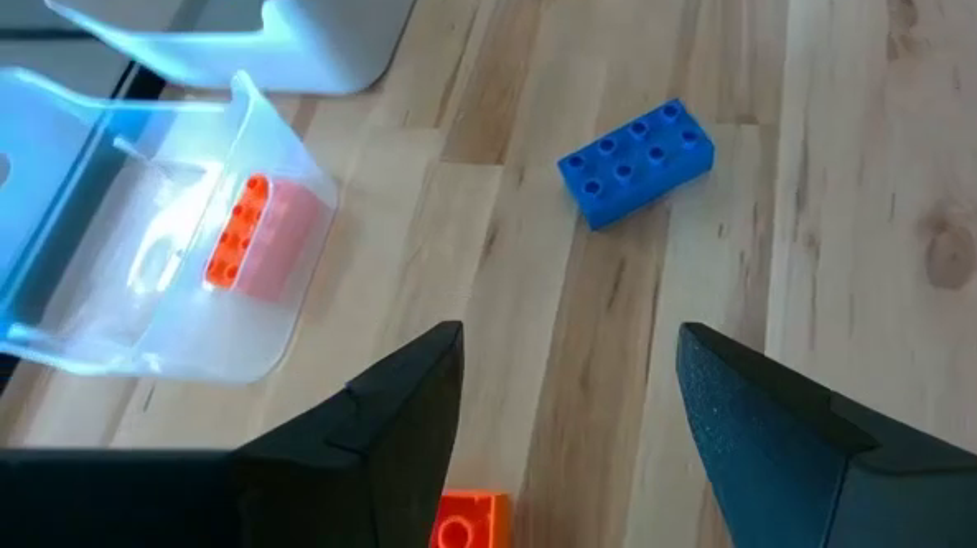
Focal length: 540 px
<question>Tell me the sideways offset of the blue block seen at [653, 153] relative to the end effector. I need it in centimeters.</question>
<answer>right: 4.4</answer>
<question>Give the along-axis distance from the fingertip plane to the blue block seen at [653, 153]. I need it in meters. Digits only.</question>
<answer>0.142</answer>
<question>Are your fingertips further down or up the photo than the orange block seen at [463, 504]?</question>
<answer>up</answer>
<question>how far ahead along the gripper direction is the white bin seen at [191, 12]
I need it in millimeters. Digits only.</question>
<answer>318</answer>
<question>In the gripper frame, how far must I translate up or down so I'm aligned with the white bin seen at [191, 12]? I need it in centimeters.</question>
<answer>up: 9.1</answer>
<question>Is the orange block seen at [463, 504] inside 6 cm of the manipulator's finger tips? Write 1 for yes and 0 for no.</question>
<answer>0</answer>
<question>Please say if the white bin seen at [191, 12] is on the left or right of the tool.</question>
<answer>left</answer>
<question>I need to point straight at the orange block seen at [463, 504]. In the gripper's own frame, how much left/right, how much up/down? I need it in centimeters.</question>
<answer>left: 3.6, down: 10.3</answer>
